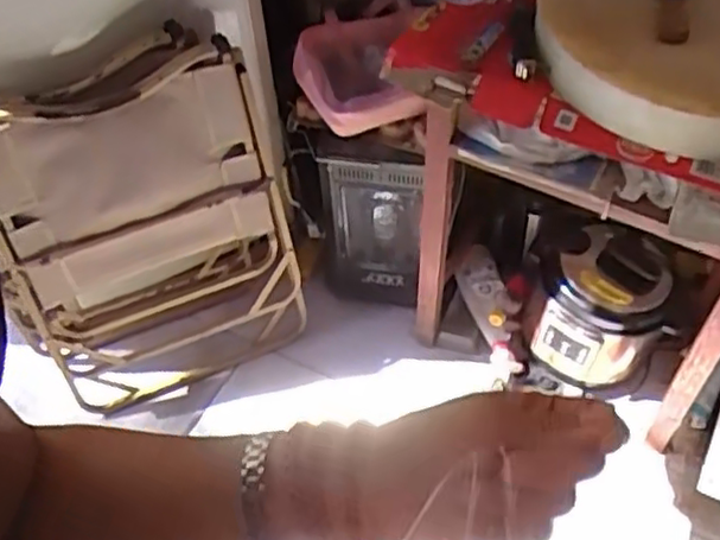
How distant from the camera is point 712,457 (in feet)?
4.52

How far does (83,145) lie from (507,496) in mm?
1254

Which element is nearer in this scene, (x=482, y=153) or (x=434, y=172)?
(x=482, y=153)

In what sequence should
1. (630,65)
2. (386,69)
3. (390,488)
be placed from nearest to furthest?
(390,488)
(630,65)
(386,69)

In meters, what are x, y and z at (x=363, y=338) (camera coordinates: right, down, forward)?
(0.008, 0.154, 1.782)

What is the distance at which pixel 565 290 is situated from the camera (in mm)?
1517

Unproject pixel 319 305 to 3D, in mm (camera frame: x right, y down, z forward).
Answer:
(-96, 84, 1888)

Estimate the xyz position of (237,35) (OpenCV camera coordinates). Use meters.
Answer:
(-0.248, -0.478, 1.605)

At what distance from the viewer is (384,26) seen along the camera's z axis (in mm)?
1553

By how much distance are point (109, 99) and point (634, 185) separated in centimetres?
90.2

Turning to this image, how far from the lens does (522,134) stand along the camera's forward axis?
1.22 metres

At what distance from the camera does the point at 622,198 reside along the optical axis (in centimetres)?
120.0

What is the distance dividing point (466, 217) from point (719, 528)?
2.569 feet

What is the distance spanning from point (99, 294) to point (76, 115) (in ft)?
1.49

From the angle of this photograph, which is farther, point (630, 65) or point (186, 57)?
point (186, 57)

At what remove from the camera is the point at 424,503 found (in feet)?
1.15

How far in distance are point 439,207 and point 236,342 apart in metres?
0.54

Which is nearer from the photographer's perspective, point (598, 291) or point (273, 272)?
point (598, 291)

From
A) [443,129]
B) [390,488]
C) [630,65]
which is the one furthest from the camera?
[443,129]

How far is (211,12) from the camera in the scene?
4.909 feet

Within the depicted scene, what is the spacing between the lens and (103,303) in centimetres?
179.2

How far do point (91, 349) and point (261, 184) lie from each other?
0.52 meters

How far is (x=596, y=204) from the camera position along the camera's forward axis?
1193 mm
